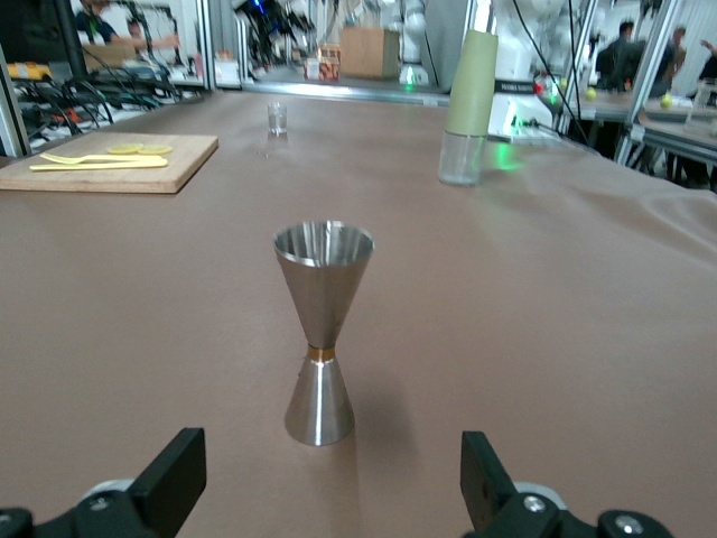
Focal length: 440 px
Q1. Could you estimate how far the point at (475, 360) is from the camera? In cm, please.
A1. 31.9

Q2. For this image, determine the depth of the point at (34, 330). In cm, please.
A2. 31.5

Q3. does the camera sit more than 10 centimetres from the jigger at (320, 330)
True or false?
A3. True.

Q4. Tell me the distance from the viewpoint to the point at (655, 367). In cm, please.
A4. 32.4

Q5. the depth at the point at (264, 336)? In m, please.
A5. 0.327

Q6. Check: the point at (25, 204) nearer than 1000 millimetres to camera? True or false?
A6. True.

